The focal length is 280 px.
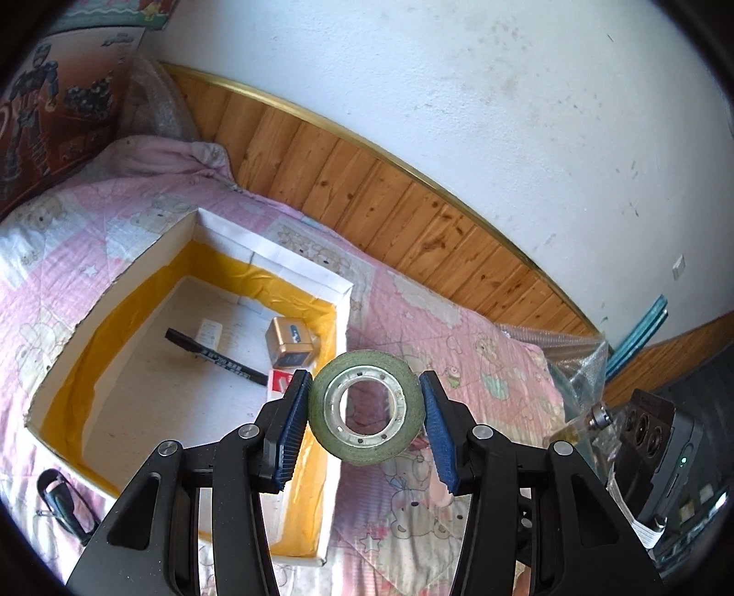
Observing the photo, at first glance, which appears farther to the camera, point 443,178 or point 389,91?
point 443,178

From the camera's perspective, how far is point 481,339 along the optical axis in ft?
2.314

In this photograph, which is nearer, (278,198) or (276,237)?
(276,237)

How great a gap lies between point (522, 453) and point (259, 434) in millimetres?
79

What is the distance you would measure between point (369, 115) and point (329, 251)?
307mm

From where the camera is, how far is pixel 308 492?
20.0 cm

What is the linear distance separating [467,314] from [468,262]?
0.150 m

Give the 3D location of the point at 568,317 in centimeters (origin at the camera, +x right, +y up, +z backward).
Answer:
(69.9, -4.4, -78.3)

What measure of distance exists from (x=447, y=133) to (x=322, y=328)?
46.7cm

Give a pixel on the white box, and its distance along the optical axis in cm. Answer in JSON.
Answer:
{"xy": [341, 294], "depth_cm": 35.8}

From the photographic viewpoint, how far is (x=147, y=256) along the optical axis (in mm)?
212

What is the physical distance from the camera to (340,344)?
29.9cm

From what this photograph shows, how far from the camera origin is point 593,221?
1.874 ft

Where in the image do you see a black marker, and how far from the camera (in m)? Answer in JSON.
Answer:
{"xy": [215, 356], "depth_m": 0.285}

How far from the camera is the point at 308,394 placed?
11.2cm

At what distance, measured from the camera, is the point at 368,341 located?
0.477 meters

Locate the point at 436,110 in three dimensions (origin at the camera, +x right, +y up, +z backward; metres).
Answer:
(0.150, 0.396, -0.467)

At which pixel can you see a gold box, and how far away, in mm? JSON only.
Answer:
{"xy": [289, 342], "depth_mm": 331}

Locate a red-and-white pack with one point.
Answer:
(280, 384)

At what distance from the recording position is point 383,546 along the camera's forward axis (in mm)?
242

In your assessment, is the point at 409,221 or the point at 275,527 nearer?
the point at 275,527
